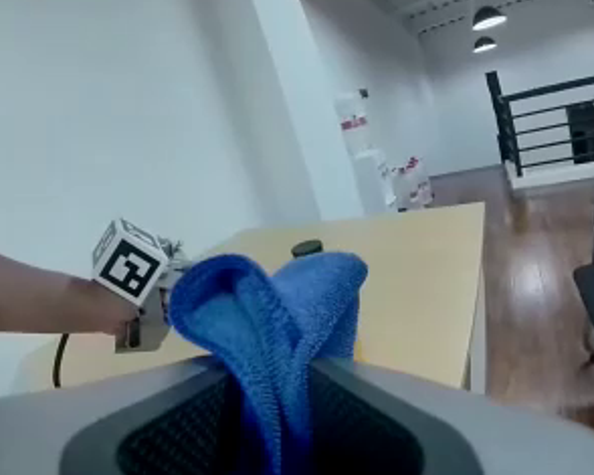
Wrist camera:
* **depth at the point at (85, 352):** 64.4 centimeters
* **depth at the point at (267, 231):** 126.9 centimeters
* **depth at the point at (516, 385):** 102.3 centimeters
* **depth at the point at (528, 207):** 243.3 centimeters
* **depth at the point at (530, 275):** 159.2 centimeters
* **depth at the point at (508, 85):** 435.0 centimeters
